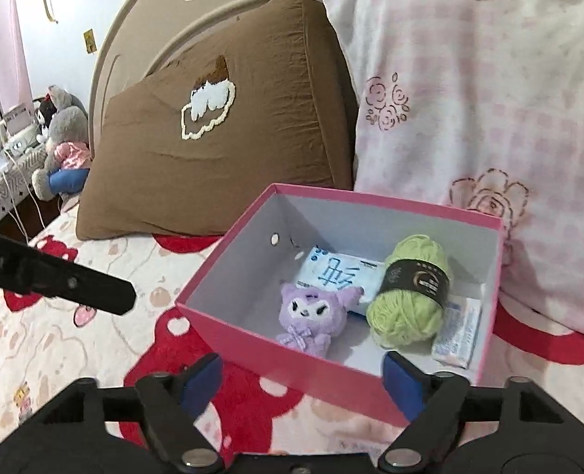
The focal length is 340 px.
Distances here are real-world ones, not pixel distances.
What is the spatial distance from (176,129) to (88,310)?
1.223 feet

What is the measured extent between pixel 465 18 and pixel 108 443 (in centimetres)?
42.2

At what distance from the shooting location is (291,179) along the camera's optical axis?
0.499 meters

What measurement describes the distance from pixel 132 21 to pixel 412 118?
28.63 inches

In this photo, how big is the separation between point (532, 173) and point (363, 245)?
0.243 meters

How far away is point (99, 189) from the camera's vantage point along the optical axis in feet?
2.280

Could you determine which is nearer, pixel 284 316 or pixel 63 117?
pixel 284 316

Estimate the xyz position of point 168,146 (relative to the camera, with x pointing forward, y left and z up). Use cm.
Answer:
(60.6, 23.1, 17.4)

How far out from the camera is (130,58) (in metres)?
0.750

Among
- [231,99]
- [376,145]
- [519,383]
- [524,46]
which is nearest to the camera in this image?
[519,383]

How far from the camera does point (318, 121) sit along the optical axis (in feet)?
1.543

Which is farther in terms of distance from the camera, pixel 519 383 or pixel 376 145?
pixel 376 145

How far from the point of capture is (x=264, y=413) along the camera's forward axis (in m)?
0.343

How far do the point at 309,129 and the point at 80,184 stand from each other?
1.074 metres

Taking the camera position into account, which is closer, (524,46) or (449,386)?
(449,386)

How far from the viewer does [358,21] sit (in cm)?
38.7

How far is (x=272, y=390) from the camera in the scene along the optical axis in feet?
1.190

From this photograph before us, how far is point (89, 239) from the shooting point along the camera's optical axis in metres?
0.730

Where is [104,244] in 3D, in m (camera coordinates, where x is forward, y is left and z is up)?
(0.698, 0.424, -0.006)

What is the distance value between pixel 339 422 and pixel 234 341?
0.140 meters

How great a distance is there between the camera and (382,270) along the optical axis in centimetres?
43.1

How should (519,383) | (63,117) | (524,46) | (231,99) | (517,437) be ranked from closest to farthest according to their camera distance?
1. (517,437)
2. (519,383)
3. (524,46)
4. (231,99)
5. (63,117)

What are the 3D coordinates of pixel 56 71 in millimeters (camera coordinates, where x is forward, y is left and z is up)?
(1160, 1059, 793)
